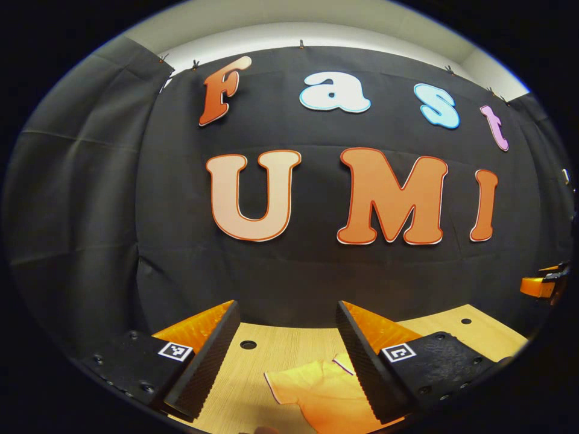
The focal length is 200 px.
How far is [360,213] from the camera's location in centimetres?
54.7

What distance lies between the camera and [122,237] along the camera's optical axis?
51.1 cm

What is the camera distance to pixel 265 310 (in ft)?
2.037

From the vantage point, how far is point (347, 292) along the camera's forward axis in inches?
21.90

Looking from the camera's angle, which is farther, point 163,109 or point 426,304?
point 163,109

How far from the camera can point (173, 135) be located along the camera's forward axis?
62.6 cm

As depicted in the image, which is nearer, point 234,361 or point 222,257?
point 234,361

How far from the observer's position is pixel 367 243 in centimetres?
53.4

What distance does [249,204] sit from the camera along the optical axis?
24.29 inches

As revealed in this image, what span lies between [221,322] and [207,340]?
2.4cm

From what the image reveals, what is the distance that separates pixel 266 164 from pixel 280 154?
0.056 m

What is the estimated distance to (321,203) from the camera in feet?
1.880

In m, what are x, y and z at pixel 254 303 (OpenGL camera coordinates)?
(-0.127, -0.354, -0.624)

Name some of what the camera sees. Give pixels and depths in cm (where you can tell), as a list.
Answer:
- orange-yellow shirt (318, 395)
- wooden table (264, 361): 41.0 cm

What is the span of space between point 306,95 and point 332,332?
3.188ft

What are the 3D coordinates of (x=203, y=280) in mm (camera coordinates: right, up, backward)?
(-313, -261, -618)

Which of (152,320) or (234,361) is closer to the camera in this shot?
(234,361)

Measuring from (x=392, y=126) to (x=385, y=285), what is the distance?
1.937 ft
